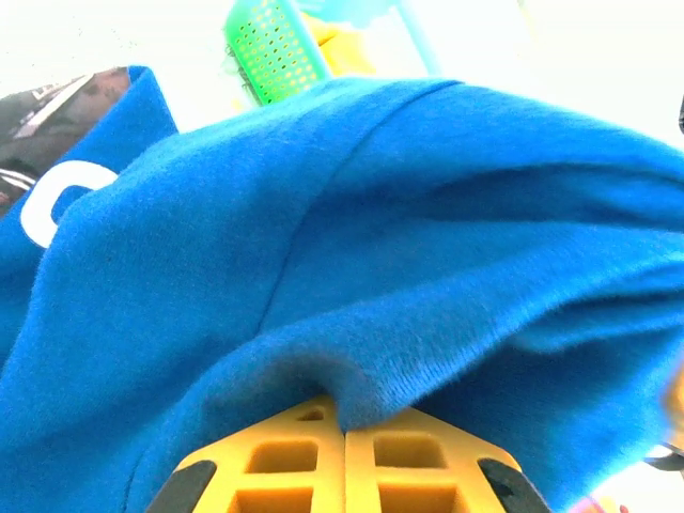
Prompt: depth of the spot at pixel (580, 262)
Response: 2.7 inches

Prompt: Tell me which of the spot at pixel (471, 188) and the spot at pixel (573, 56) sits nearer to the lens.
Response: The spot at pixel (471, 188)

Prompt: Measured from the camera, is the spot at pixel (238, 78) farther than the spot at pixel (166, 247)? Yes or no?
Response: Yes

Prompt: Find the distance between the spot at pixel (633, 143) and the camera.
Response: 3.0 inches

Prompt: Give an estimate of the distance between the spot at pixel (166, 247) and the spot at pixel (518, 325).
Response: 3.4 inches

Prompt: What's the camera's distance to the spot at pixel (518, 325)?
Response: 2.7 inches

